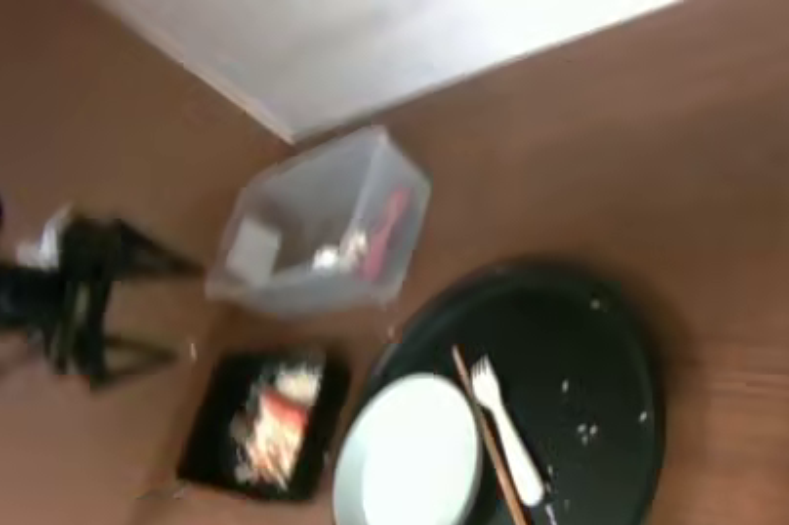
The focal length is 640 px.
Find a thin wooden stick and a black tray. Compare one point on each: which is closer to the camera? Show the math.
Thin wooden stick: at (463, 373), depth ≈ 63.0 cm
Black tray: at (207, 465), depth ≈ 84.8 cm
Compare the depths: 63.0 < 84.8
Answer: thin wooden stick
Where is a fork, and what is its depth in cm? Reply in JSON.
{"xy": [528, 484], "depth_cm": 52.9}
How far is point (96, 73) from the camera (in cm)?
90.9
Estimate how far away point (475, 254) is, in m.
0.699
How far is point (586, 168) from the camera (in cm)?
64.3
